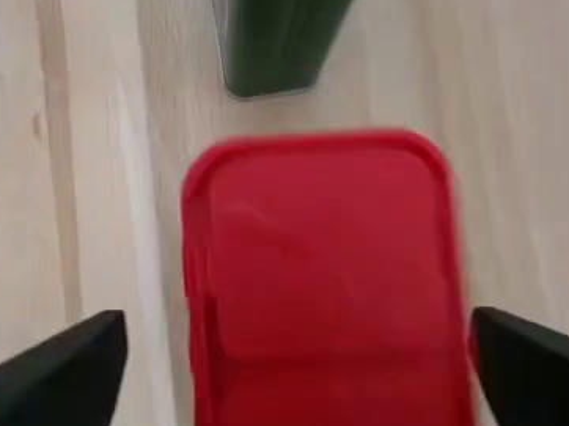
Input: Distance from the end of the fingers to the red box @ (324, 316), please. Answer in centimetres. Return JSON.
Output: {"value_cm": 2.8}
